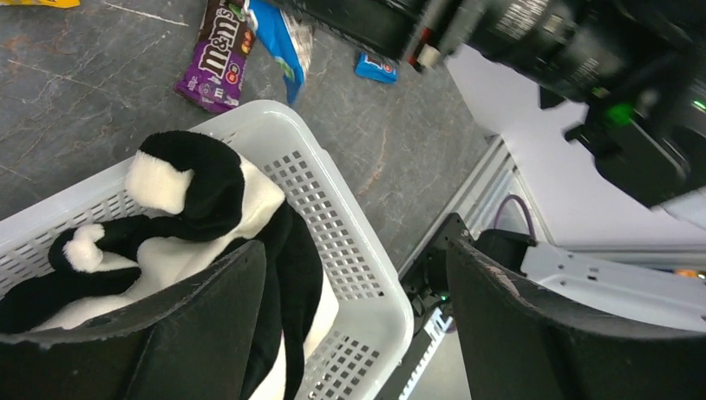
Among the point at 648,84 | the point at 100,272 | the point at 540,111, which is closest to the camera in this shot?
the point at 648,84

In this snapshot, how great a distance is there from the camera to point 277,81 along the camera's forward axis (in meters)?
0.421

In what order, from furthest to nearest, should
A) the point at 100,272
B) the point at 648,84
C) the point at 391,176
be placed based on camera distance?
the point at 391,176
the point at 100,272
the point at 648,84

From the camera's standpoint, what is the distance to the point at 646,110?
0.629ft

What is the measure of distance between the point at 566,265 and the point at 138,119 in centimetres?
43.7

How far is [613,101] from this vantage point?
0.202 m

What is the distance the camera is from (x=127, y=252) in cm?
27.2

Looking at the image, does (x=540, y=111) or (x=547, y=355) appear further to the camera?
(x=540, y=111)

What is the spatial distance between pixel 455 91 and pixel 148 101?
0.465 m

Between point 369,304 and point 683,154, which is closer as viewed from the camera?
point 683,154

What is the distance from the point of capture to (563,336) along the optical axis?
6.3cm

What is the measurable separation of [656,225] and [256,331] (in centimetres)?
67.5

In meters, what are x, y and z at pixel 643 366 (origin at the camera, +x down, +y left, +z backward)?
(0.021, -0.037, -0.047)

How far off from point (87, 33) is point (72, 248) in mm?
201

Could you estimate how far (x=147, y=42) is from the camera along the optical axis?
0.345 m

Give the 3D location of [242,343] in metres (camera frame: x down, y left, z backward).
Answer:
(0.045, 0.035, -0.119)

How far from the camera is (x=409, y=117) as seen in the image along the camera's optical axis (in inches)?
21.53

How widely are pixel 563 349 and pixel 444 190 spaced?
20.72 inches

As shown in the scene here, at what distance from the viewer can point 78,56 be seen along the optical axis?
31.2 cm

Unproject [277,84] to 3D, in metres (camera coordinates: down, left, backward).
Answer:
(-0.129, 0.085, -0.421)

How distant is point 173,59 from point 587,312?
388 millimetres

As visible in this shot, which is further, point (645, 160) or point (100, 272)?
point (100, 272)

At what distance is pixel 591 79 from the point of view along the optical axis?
19.7cm
